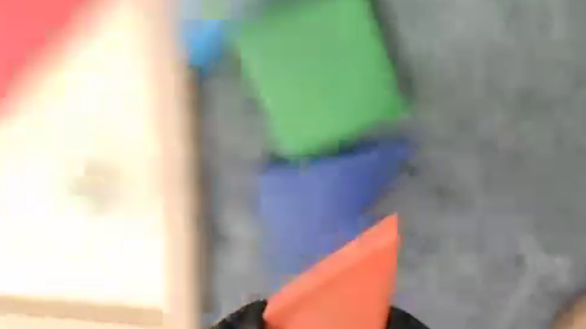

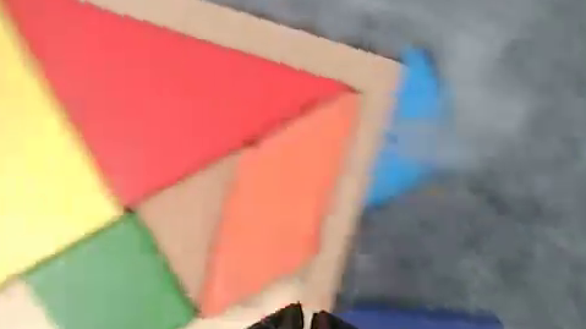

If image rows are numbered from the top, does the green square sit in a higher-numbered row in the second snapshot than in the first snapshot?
yes

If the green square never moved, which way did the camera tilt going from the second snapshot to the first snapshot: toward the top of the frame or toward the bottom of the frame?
toward the bottom of the frame

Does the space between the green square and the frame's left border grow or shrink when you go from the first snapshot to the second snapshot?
shrink

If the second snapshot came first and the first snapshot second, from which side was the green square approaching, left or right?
left

